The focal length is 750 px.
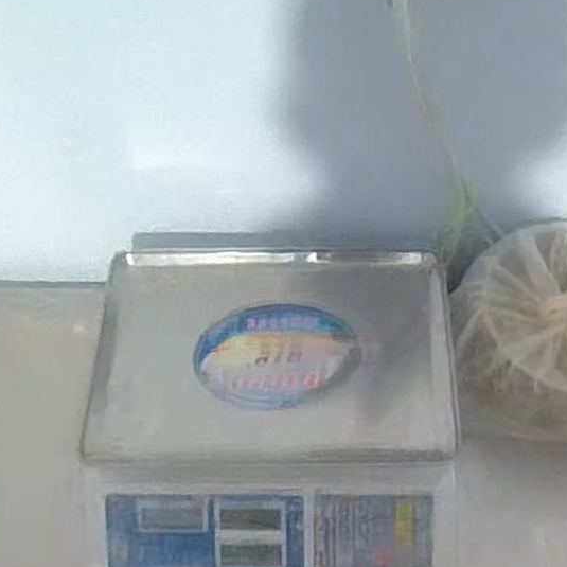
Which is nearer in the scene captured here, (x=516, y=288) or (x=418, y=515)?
(x=418, y=515)

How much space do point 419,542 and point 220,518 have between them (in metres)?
0.175

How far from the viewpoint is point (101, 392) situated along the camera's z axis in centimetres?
67.4

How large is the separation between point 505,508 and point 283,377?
265mm

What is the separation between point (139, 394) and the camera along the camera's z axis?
678mm

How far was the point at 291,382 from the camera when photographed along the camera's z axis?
68.3cm

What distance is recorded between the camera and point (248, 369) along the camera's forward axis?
0.693 metres

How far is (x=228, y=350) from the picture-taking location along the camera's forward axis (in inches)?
27.61

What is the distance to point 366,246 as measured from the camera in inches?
29.98

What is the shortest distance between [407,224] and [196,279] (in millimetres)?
212

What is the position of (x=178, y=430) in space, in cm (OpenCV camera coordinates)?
(-9.3, 13.2, 66.9)

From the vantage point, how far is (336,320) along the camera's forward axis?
2.317 ft

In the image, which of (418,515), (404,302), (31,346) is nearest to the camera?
(418,515)

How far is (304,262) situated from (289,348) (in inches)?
3.73

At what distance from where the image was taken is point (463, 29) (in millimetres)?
683

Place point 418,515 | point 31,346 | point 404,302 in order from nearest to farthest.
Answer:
point 418,515
point 404,302
point 31,346

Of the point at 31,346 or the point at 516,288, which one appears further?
the point at 31,346

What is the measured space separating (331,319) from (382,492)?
0.552ft

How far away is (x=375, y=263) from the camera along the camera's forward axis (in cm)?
73.7

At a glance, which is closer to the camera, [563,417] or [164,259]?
[563,417]

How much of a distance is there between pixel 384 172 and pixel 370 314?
0.438 ft

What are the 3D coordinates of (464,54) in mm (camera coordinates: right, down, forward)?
(169, -213, 694)

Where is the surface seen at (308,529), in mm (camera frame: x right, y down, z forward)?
(23, 217, 647)
